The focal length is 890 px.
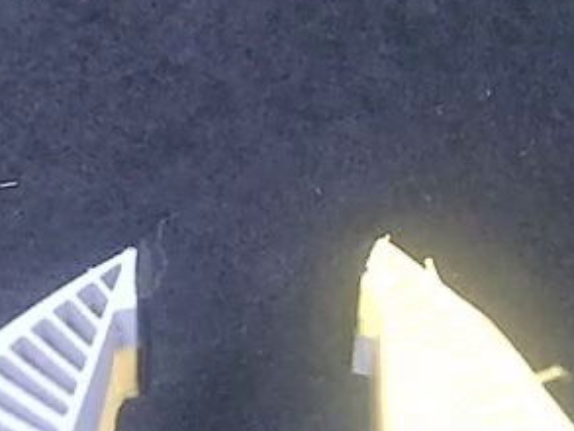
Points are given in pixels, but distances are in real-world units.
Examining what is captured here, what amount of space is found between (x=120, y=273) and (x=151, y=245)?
0.139ft

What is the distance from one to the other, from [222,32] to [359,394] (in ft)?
0.259

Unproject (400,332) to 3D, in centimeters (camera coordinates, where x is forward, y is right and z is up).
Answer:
(11.3, 1.4, -1.4)

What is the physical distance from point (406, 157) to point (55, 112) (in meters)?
0.075

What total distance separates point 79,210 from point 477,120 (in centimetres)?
9.2

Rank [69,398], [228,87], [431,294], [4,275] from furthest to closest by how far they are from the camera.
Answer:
1. [228,87]
2. [4,275]
3. [431,294]
4. [69,398]

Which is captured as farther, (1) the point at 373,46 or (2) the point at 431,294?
(1) the point at 373,46

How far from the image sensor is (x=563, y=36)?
21.7 centimetres

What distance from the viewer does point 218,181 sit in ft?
0.583

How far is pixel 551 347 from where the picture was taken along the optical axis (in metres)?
0.195

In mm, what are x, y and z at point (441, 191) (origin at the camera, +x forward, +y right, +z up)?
(195, 33, 5)

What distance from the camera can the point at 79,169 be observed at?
16.9 centimetres

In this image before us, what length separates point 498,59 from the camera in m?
0.208

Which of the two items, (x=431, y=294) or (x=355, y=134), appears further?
(x=355, y=134)

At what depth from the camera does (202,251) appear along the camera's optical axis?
0.569 feet

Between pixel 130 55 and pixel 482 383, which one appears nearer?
pixel 482 383

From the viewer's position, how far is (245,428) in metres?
0.168

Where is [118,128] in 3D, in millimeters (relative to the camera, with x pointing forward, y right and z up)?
(173, -33, 17)

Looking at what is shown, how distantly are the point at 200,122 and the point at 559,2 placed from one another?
0.099 meters

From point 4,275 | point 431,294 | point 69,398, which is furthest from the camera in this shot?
point 4,275

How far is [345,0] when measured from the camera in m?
0.198

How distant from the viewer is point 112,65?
0.176 m

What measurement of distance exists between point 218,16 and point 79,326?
0.298 ft
